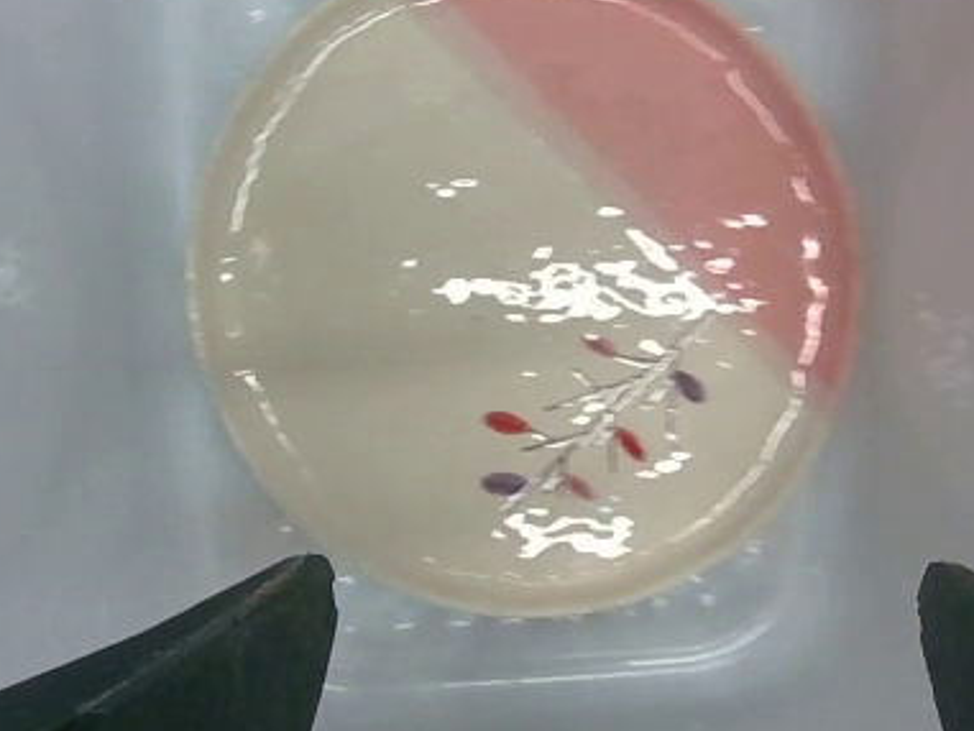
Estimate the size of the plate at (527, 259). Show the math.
Physical span: about 21.2 cm
Opposite edges: (287, 43), (762, 518)
Span in pixels = sqrt((762 - 287)^2 + (518 - 43)^2) = 672 px
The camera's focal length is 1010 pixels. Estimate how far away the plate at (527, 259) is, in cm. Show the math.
Distance from the camera = focal length * physical span / span in pixels = 1010 * 21.2 / 672 = 31.9 cm
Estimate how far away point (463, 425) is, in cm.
32.2
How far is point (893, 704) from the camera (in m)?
0.294
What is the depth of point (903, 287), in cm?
30.8
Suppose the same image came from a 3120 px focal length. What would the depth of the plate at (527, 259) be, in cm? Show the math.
Distance from the camera = focal length * physical span / span in pixels = 3120 * 21.2 / 672 = 98.4 cm
